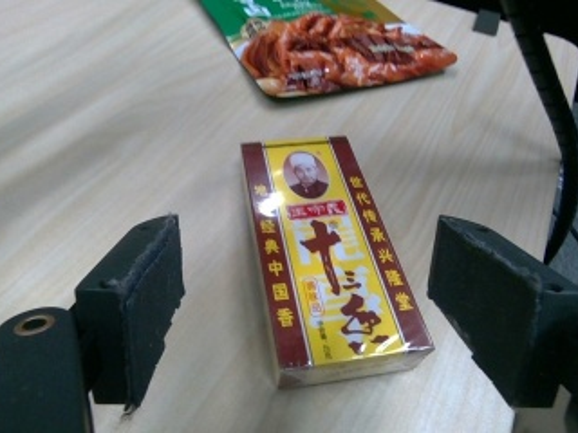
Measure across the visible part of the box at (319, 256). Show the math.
Real size ~ 5.7 cm
Opposite edges: (261, 266), (391, 246)
Size in pixels = sqrt((391 - 261)**2 + (266 - 246)**2) = 132 px
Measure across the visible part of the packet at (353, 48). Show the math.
Real size ~ 16.9 cm
Opposite edges: (232, 48), (443, 48)
Size in pixels = 443 - 232 = 211 px
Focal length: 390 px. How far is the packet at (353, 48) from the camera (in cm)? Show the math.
Distance = focal length * real size / size in pixels = 390 * 16.9 / 211 = 31.2 cm
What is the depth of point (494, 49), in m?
0.34
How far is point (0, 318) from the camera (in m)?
0.17
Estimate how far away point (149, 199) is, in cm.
21.0
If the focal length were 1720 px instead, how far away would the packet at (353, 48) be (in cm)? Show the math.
Distance = focal length * real size / size in pixels = 1720 * 16.9 / 211 = 137.8 cm
